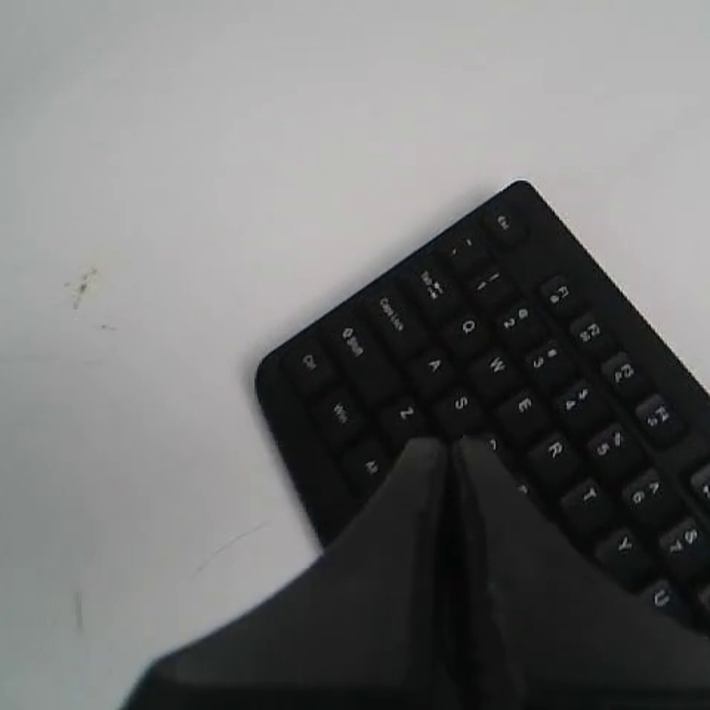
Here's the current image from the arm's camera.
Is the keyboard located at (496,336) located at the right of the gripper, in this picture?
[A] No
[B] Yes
B
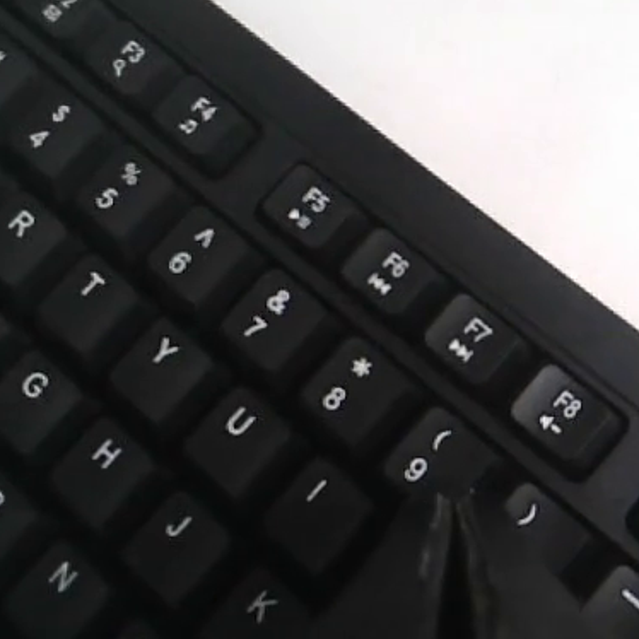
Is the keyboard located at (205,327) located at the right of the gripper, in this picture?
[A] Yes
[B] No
B
